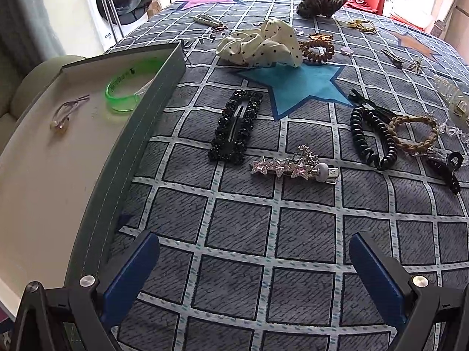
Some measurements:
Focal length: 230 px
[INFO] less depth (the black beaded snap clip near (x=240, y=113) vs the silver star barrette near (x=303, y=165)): silver star barrette
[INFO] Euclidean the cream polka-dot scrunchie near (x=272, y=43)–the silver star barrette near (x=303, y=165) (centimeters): 12.8
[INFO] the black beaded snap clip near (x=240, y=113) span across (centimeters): 2.8
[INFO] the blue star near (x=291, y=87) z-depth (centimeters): 21.8
